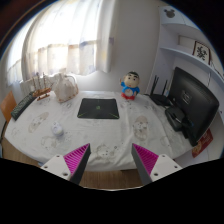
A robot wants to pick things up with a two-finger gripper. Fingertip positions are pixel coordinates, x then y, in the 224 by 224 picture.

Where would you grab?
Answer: [[51, 132], [62, 125]]

